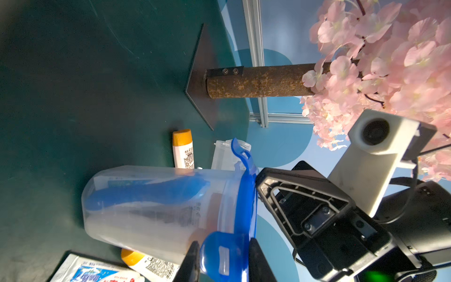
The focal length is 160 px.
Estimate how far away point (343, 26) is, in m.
0.199
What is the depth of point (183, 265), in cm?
6.8
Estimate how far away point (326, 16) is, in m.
0.207
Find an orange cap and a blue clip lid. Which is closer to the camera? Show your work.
Orange cap: pixel (182, 138), depth ≈ 23.7 cm
Blue clip lid: pixel (224, 249), depth ≈ 8.4 cm
Compare the depths: 8.4 < 23.7
Closer to the camera: blue clip lid
